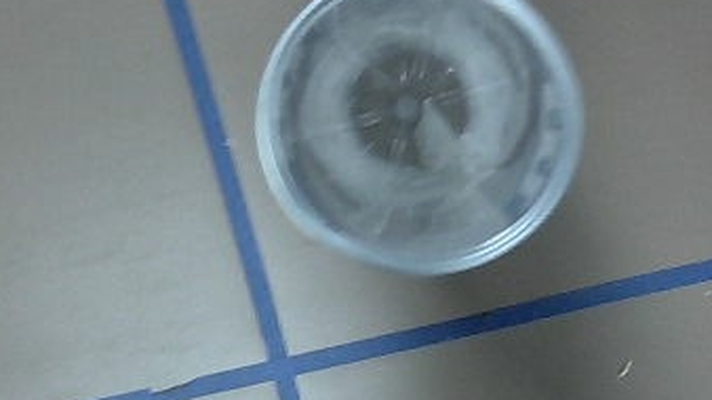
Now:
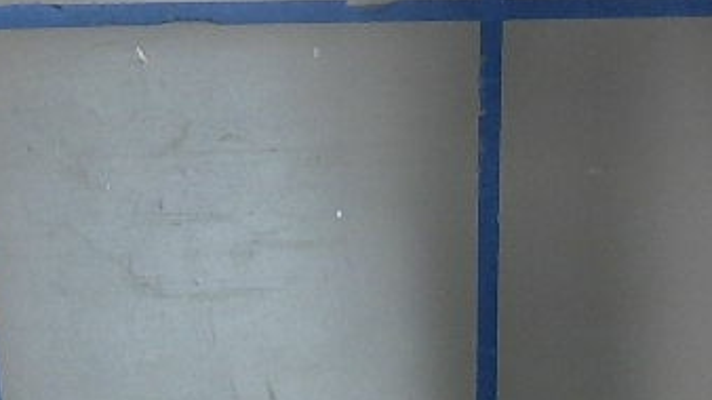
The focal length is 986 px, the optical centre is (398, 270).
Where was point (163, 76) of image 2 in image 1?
out of view
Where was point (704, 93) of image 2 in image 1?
[497, 399]
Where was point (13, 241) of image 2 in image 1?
out of view
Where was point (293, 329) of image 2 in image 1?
out of view
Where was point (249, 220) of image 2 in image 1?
out of view
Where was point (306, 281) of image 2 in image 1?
out of view
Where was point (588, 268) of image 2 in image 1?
out of view
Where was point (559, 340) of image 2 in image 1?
out of view
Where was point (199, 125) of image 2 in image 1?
out of view
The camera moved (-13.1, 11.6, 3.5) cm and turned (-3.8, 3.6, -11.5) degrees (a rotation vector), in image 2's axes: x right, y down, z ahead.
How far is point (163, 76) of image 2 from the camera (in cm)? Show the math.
Match in image 1: out of view, so can't triangulate
Estimated depth ≈ 43.5 cm
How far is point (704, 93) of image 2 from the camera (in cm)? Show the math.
Match in image 1: (497, 399)
Lens distortion: small
Corrected for the turn = (497, 399) rotated by (3.8, -3.6, 11.5) degrees = (414, 344)
Disparity in x = 414 - 704 = -290 px
Pixels from centre = 414 - 398 = 16 px
Depth = (focal length × move right - pixels from centre × move ahead) / disparity = (986 × (-13.1) - 16 × 3.5) / (-290) = (-12916.6 - 56) / (-290) = -12972.6 / (-290) = 44.7 cm
